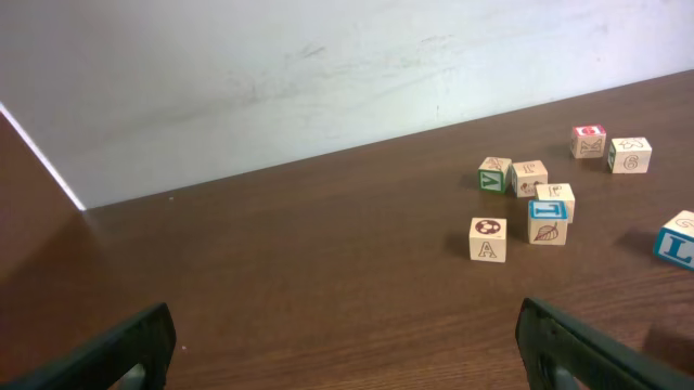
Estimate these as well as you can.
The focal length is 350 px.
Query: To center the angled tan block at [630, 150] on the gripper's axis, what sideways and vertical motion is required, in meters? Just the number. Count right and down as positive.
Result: [0.303, 0.048]
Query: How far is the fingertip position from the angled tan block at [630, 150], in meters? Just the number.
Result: 0.421
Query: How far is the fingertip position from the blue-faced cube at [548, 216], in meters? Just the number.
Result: 0.285
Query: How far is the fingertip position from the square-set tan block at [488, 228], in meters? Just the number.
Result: 0.260
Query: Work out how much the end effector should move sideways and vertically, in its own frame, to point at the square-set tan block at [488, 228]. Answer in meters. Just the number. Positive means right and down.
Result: [0.129, 0.096]
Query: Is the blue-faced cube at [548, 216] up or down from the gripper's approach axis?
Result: down
